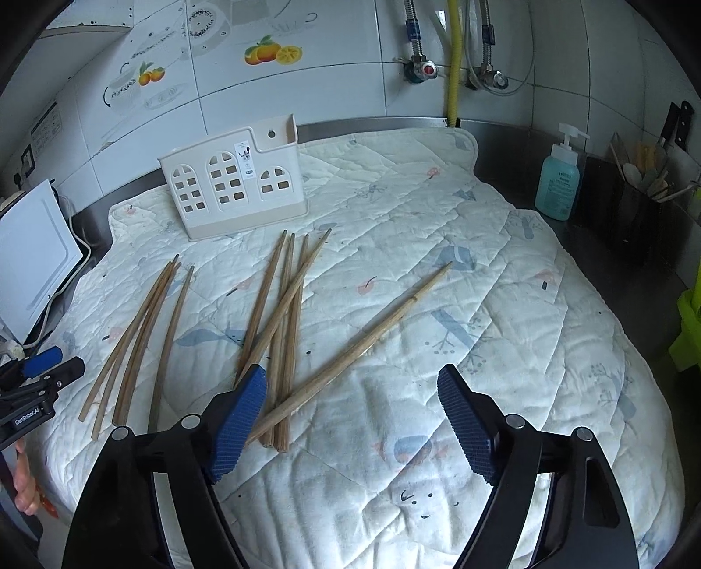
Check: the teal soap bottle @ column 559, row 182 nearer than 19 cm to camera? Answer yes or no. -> No
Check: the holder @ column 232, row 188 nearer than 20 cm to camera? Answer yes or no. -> No
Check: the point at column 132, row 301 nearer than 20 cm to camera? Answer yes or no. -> No
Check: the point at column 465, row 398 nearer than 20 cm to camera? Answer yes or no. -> Yes
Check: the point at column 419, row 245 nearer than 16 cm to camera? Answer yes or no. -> No
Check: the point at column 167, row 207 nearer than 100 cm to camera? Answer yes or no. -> Yes
